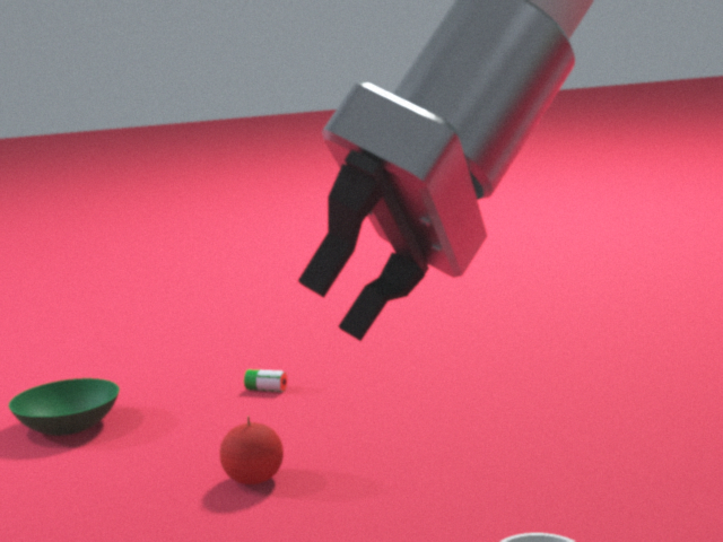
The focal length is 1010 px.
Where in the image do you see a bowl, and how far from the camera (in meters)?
(64, 402), 1.241 meters

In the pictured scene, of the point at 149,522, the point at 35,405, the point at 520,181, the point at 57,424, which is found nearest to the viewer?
the point at 149,522

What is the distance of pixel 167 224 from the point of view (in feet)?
8.080

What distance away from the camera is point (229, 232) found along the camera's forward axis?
7.609 feet

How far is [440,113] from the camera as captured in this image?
0.432 metres

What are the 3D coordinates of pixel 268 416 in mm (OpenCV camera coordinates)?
(-111, 172, 1196)

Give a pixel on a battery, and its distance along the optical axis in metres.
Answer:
(266,381), 1.265 metres

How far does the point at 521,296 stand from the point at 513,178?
4.075ft

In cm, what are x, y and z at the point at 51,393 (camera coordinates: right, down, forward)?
(-38.2, 15.1, 124.1)

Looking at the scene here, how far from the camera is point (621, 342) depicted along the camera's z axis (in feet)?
4.544

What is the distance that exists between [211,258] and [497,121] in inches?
65.57

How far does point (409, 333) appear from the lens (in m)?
1.481

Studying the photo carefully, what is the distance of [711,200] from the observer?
2355 millimetres

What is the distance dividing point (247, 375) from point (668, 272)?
2.707 feet

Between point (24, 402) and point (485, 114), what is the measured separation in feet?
3.050

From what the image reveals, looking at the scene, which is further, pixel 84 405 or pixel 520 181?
pixel 520 181

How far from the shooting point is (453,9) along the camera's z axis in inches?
18.02

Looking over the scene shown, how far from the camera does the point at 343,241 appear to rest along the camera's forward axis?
0.413 meters

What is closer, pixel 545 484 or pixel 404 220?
pixel 404 220
